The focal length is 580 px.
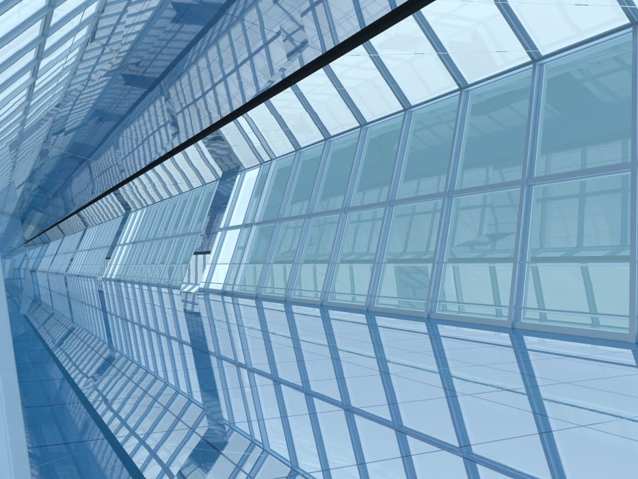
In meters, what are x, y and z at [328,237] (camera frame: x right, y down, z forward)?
(0.63, -0.19, 39.90)

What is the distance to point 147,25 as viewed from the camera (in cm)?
747

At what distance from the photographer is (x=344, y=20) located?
6.44m

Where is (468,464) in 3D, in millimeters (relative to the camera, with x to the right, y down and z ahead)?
(686, 984, 3106)

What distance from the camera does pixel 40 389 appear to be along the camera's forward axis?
4756mm

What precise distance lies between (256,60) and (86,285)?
2257 cm

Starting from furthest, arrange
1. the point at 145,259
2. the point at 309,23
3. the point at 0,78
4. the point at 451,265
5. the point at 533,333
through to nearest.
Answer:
the point at 145,259
the point at 451,265
the point at 0,78
the point at 533,333
the point at 309,23

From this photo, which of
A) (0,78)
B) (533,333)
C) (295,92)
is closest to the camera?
(533,333)

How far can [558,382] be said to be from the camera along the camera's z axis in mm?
5161

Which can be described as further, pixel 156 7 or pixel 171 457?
pixel 156 7

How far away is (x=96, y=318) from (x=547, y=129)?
47.7 metres

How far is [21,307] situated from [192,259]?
8.71 meters

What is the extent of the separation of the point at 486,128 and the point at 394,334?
43497 mm

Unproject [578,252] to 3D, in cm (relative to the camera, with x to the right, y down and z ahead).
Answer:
(2131, 86, 5036)

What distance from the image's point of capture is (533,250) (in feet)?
160

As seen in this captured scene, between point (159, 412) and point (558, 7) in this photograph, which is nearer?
point (159, 412)

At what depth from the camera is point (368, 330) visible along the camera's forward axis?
909cm

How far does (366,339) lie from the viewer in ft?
26.0

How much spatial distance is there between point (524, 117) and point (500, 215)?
9.36m

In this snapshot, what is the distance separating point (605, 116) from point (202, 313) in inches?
1977

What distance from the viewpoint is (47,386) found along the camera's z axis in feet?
15.9

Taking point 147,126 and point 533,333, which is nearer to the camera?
point 533,333

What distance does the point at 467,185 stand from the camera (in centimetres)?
4677
